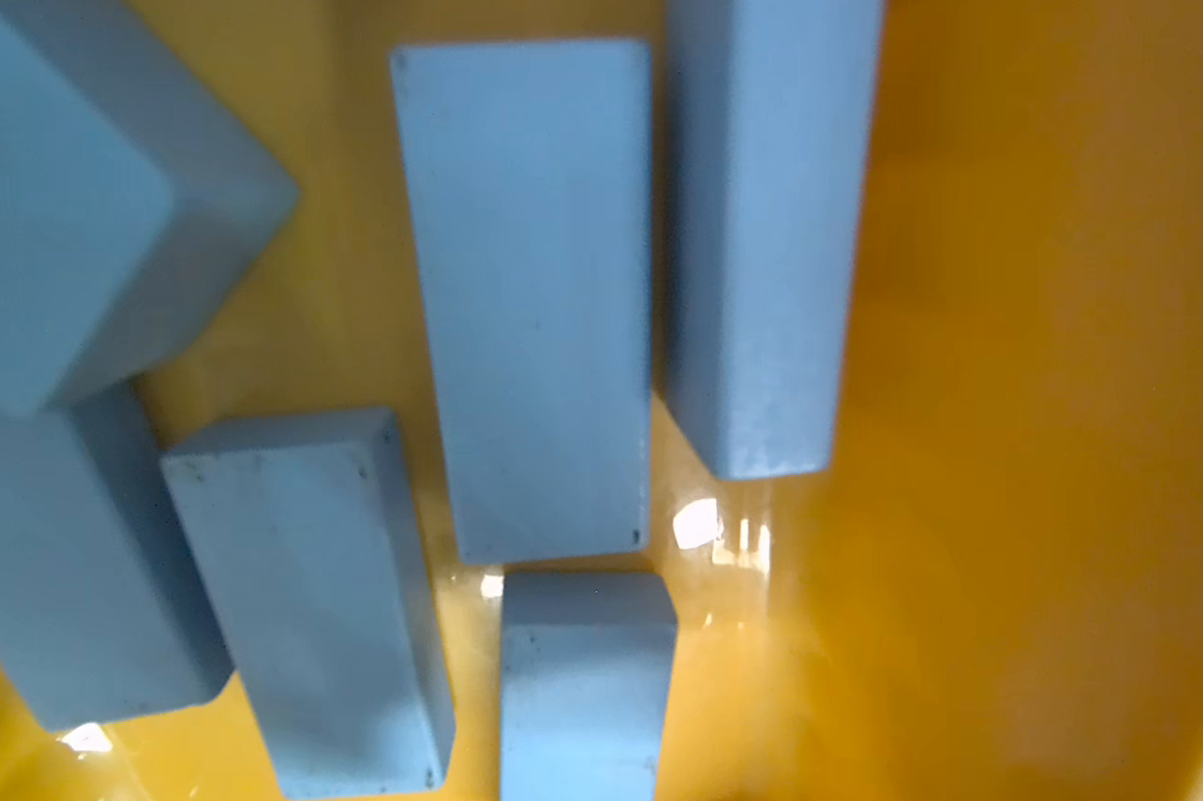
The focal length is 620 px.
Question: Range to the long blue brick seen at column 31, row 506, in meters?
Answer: Roughly 0.081 meters from the viewpoint.

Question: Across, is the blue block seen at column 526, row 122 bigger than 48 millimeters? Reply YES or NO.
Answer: NO

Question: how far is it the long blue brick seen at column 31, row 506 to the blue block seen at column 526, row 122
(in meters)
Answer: Estimated: 0.077 meters.

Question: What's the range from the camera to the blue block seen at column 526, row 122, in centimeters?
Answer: Around 6.6 centimeters.

